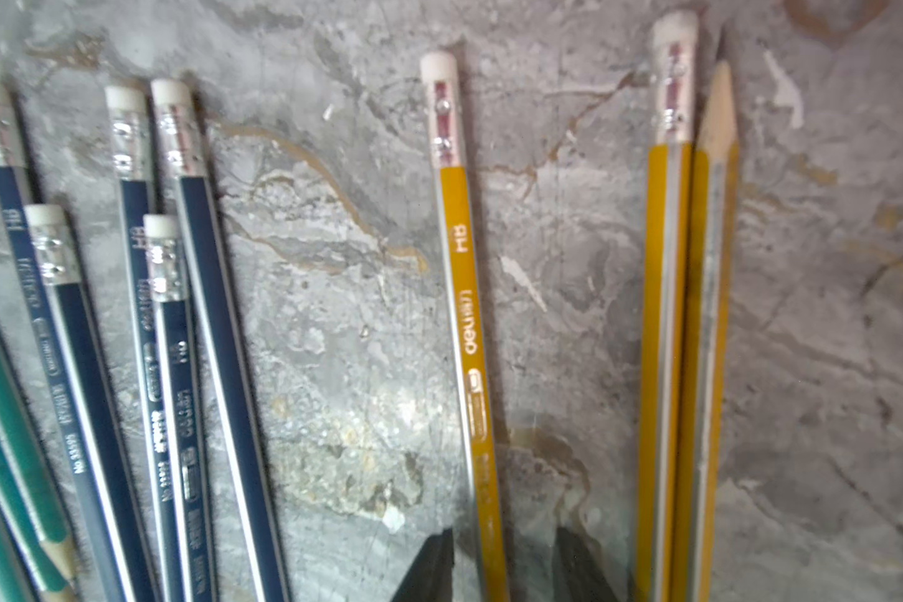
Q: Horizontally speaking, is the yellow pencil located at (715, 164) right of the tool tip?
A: Yes.
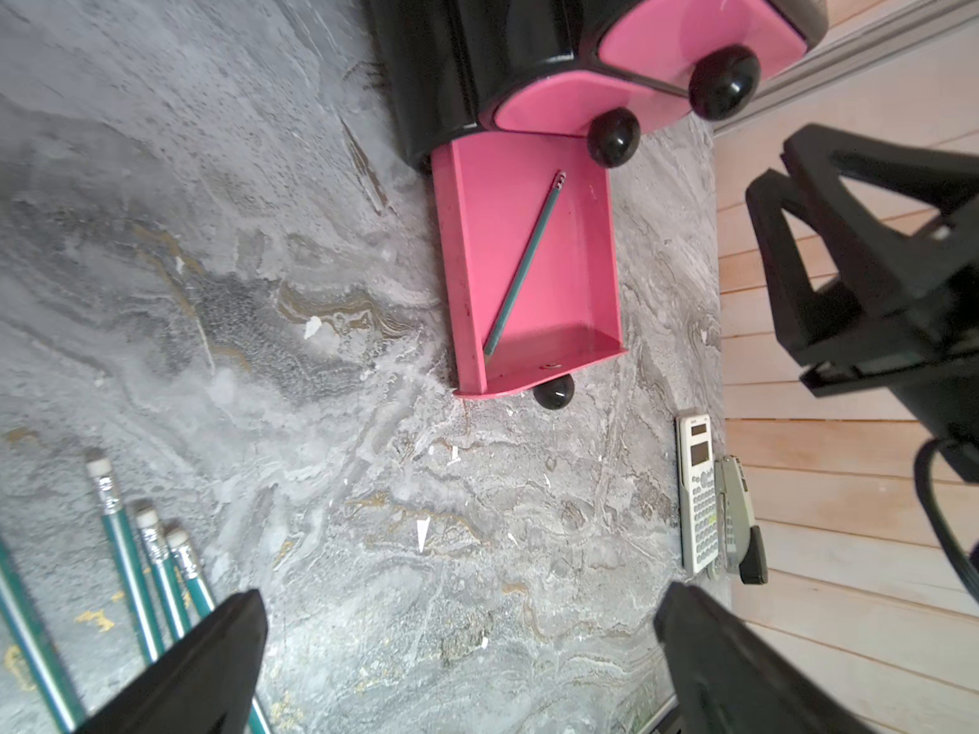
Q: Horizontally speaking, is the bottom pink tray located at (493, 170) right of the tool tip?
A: Yes.
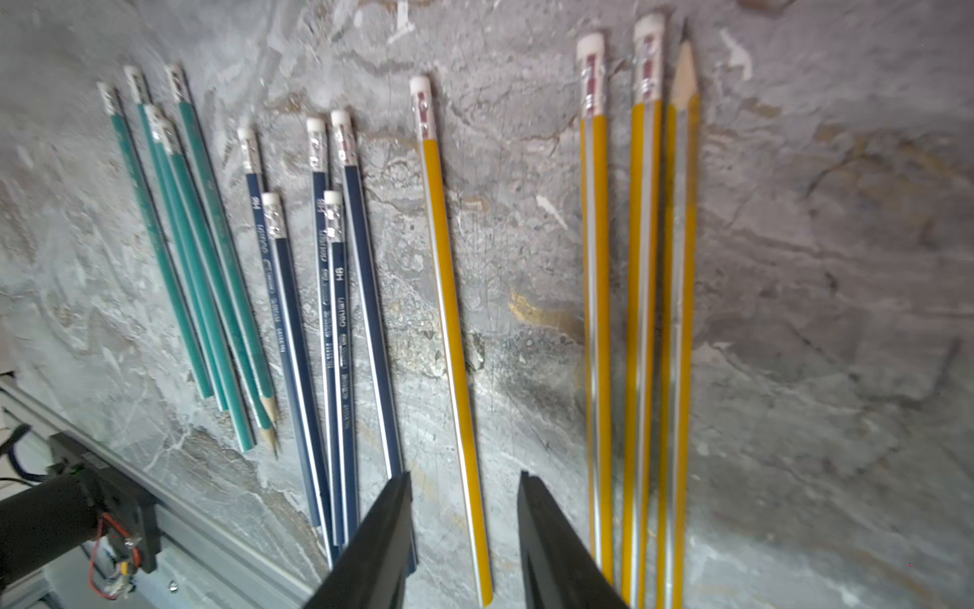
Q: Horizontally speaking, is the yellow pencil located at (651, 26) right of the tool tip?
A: Yes.
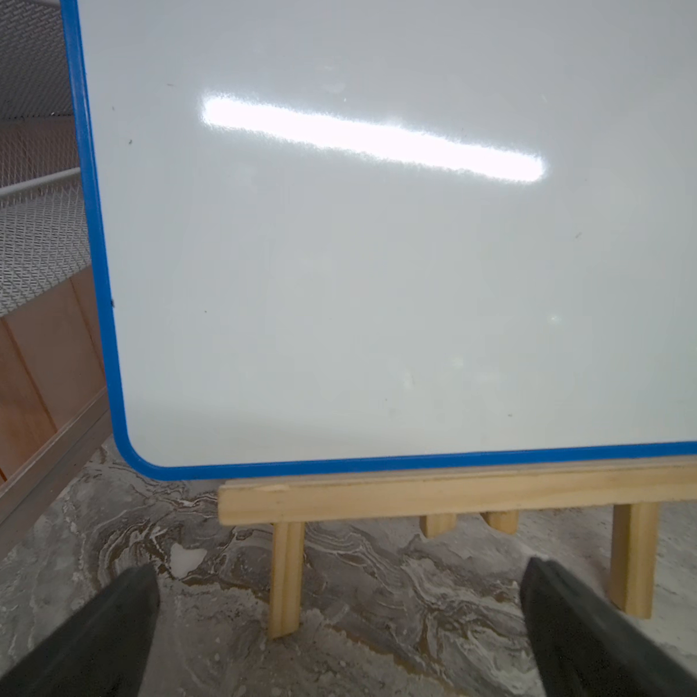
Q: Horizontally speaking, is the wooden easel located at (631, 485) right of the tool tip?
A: Yes.
